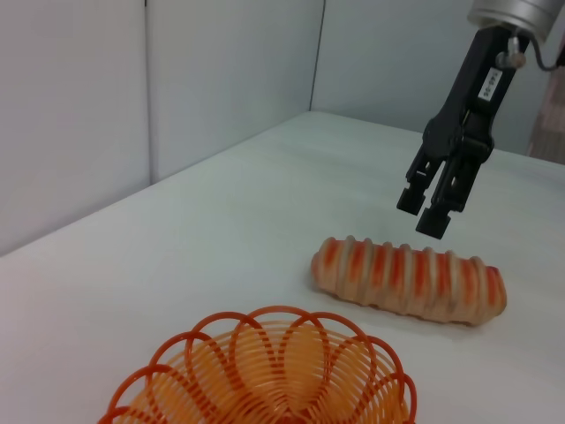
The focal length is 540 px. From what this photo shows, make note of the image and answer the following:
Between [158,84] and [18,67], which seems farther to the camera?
[158,84]

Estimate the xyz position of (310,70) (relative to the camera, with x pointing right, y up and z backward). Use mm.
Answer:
(54, 230, -857)

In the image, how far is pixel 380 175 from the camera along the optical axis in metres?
0.658

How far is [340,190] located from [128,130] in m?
0.237

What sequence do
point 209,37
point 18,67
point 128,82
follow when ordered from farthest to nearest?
point 209,37, point 128,82, point 18,67

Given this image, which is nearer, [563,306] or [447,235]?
[563,306]

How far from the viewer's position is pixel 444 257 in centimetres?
40.9

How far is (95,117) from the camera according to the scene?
1.555 feet

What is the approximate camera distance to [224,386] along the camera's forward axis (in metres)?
0.304

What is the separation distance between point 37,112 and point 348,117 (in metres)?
0.567

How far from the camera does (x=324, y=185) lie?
61.3cm

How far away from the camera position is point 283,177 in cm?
62.4

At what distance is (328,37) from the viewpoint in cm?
85.4

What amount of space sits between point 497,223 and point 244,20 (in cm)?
36.8

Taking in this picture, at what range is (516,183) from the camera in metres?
0.674

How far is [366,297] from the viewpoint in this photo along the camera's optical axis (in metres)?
0.400

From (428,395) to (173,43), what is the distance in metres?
0.399

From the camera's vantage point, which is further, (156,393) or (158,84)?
(158,84)

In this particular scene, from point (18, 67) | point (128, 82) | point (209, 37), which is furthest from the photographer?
point (209, 37)

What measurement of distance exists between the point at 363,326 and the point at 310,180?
10.38 inches

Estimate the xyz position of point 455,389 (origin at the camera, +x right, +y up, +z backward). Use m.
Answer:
(0.112, -0.109, -0.340)

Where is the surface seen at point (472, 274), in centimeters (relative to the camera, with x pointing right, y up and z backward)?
(14.2, -4.3, -39.3)

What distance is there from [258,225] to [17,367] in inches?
9.66
